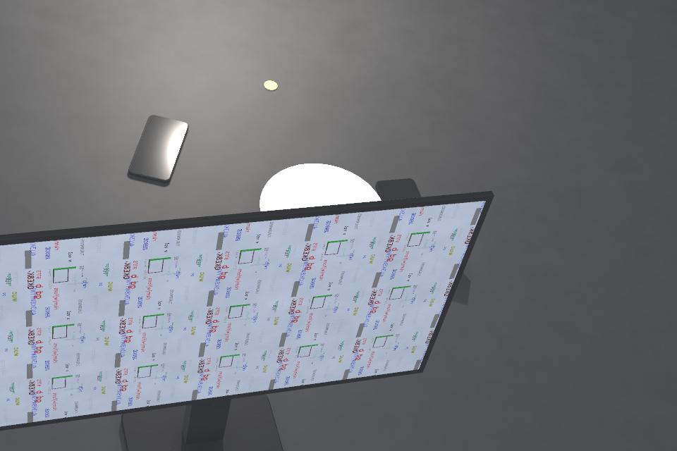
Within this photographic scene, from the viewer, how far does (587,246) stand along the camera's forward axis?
2.154m

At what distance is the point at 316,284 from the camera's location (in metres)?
1.505

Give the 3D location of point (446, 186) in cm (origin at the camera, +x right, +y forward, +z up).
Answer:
(19.3, 218.9, 7.0)

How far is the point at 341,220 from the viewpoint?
142.2 centimetres

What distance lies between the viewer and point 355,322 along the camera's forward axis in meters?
1.594

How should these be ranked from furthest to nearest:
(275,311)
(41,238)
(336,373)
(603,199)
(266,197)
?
(603,199), (266,197), (336,373), (275,311), (41,238)

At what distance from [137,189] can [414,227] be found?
725 mm

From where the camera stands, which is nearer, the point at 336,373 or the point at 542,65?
the point at 336,373

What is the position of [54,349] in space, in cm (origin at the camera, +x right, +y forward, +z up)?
(-34.0, 145.9, -14.8)

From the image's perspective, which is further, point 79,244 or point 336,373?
point 336,373

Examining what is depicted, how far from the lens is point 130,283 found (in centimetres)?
140.3

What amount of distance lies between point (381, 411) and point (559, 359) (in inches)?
12.82

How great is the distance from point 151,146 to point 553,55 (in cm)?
88.4

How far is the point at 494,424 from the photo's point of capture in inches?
73.40

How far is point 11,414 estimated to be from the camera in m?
1.538

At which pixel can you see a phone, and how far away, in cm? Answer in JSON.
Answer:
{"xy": [159, 149], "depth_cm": 211.1}

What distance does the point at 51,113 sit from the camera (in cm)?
213.3

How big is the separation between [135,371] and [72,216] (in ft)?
1.704
